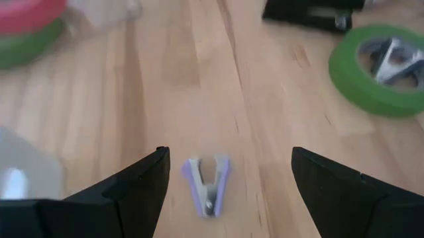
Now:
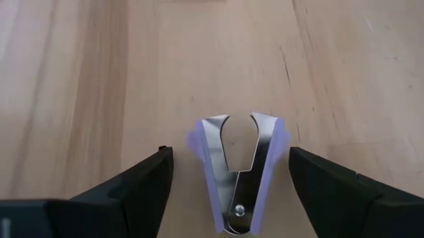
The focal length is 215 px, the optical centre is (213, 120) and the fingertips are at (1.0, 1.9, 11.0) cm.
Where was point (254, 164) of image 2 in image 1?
[216, 181]
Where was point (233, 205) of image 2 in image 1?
[206, 202]
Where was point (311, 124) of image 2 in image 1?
[250, 155]
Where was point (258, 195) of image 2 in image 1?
[217, 197]
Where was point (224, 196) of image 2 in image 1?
[201, 198]
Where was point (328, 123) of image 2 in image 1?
[260, 154]
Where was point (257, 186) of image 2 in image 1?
[217, 192]
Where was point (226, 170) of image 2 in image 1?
[202, 185]
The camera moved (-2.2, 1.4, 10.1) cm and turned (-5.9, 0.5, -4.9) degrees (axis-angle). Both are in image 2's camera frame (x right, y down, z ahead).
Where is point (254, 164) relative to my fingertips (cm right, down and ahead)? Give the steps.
Same point in image 1: (216, 181)
Lens distortion: small
Without the rotation = (216, 181) rotated by (5.9, -0.5, 4.9) degrees = (210, 158)
Disparity in x = 210 - 254 = -44 px
Pixels from centre = 210 - 213 = -3 px
Depth = (focal length × move right - pixels from centre × move ahead) / disparity = (215 × (-2.2) - (-3) × 10.1) / (-44) = (-473 - (-30.3)) / (-44) = -442.7 / (-44) = 10.1 cm
Right of the camera = (x - centre x) × depth / focal length = (254 - 213) × 10.1 / 215 = 1.9 cm
Down from the camera = (y - centre y) × depth / focal length = (164 - 120) × 10.1 / 215 = 2.1 cm
Offset = (right, down, depth) - fingertips = (1.9, 2.1, 10.1) - (1.0, 1.9, 11.0) = (0.9, 0.2, -0.9) cm
If I closed now, would that point be between the fingertips? yes
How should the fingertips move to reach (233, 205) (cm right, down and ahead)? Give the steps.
Same point in image 1: (206, 202)
Lens distortion: small
Without the rotation = (206, 202) rotated by (5.9, -0.5, 4.9) degrees = (199, 177)
Disparity in x = 199 - 233 = -34 px
Pixels from centre = 199 - 213 = -14 px
Depth = (focal length × move right - pixels from centre × move ahead) / disparity = (215 × (-2.2) - (-14) × 10.1) / (-34) = (-473 - (-141.4)) / (-34) = -331.6 / (-34) = 9.8 cm
Right of the camera = (x - centre x) × depth / focal length = (233 - 213) × 9.8 / 215 = 0.9 cm
Down from the camera = (y - centre y) × depth / focal length = (205 - 120) × 9.8 / 215 = 3.9 cm
Offset = (right, down, depth) - fingertips = (0.9, 3.9, 9.8) - (1.0, 1.9, 11.0) = (-0.1, 2.0, -1.2) cm
If I closed now, would that point be between the fingertips? maybe
